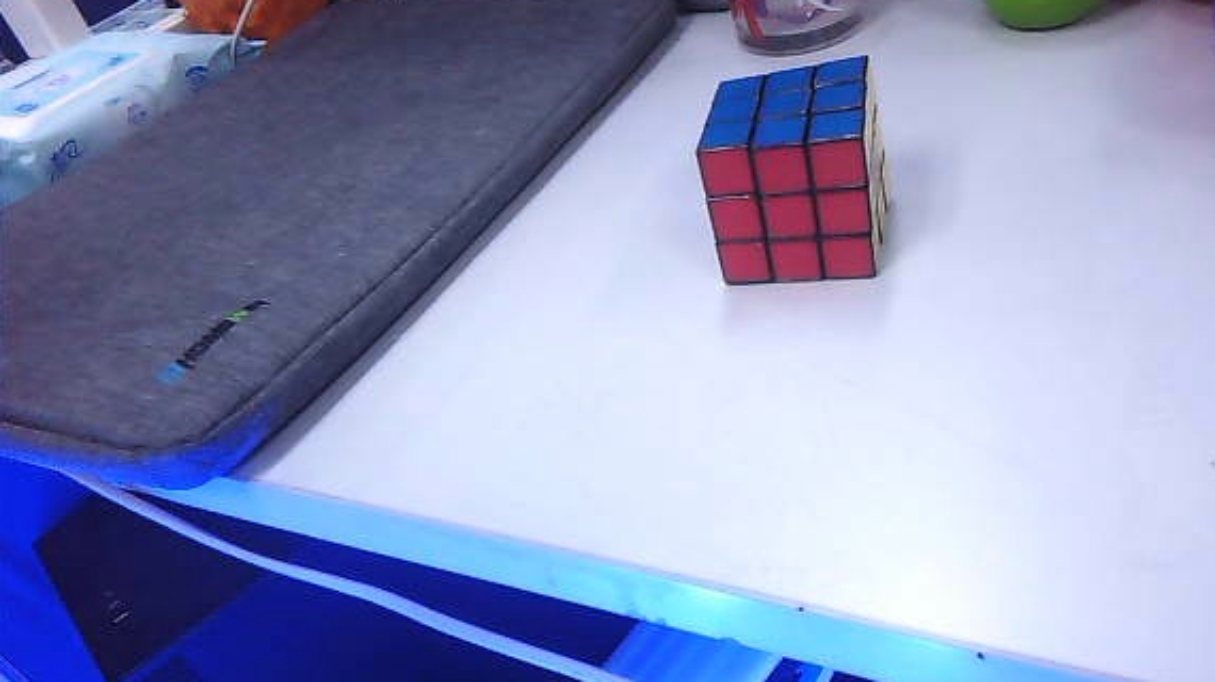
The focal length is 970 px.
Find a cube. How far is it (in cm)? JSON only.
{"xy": [791, 145], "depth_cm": 32.2}
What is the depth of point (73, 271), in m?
0.436
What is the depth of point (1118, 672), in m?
0.216
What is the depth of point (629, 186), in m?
0.445
